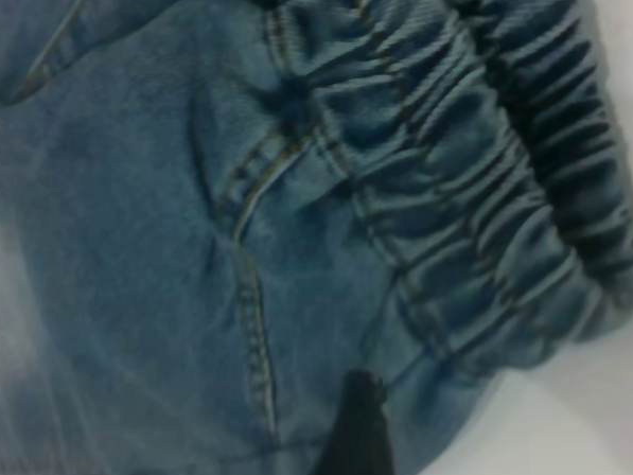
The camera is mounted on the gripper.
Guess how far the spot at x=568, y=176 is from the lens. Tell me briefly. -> About 177mm from the camera.
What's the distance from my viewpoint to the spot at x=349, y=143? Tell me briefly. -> Depth: 196mm.
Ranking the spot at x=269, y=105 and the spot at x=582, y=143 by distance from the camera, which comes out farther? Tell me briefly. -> It would be the spot at x=269, y=105.
